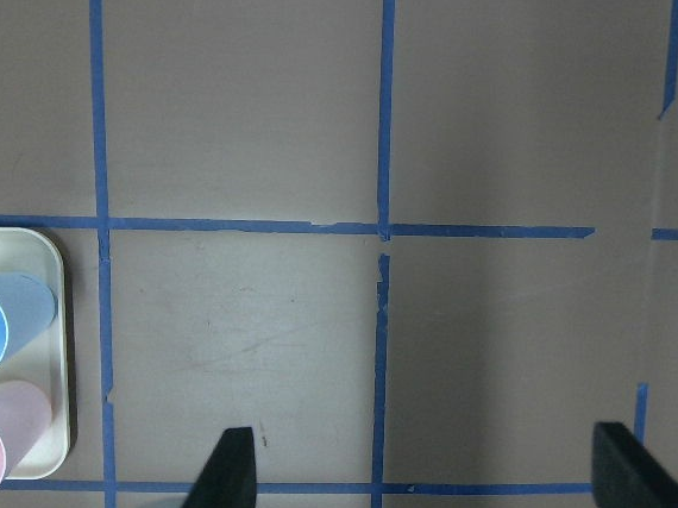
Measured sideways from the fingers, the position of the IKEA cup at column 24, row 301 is 282 mm to the left.
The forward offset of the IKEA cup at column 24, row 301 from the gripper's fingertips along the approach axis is 257 mm.
